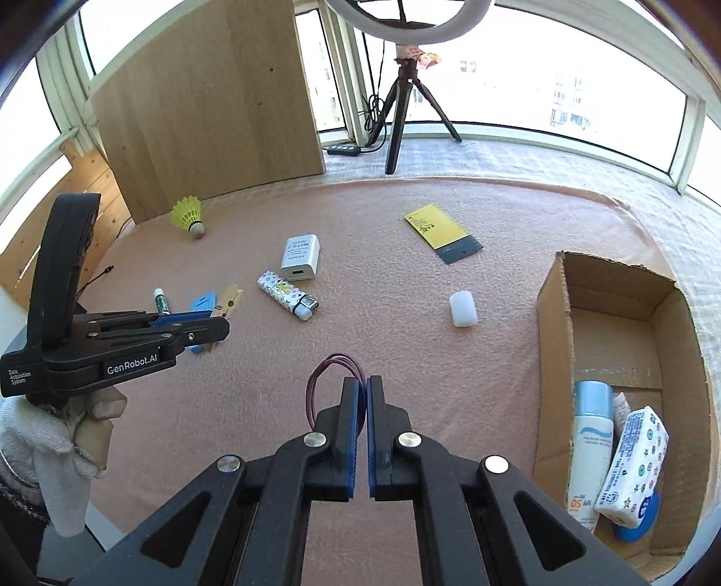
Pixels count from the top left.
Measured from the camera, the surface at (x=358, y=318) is 25cm away.
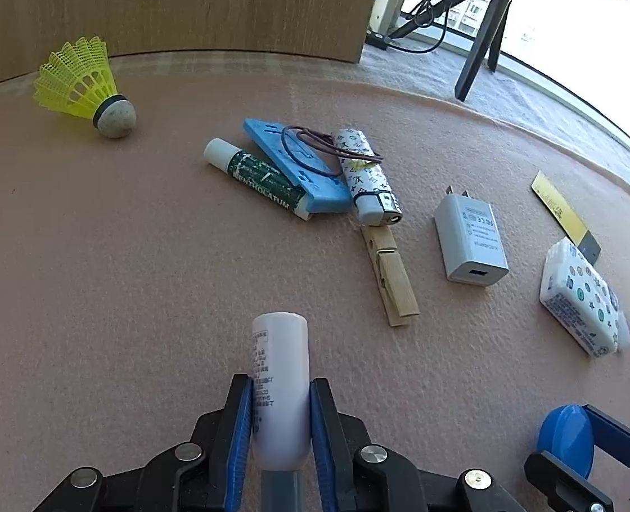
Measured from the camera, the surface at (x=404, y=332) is 17cm away.
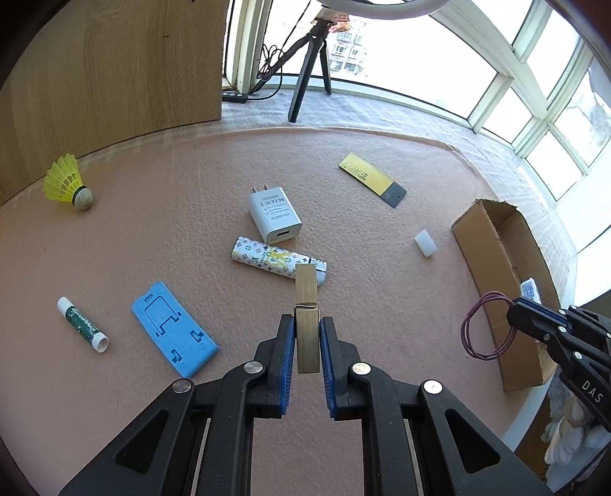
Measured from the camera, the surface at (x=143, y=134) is 28cm away.
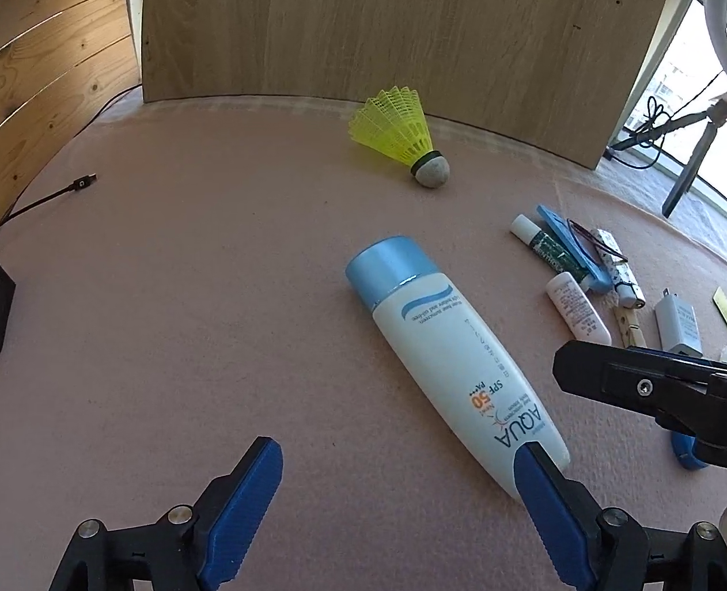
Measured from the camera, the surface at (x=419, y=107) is 26cm away.
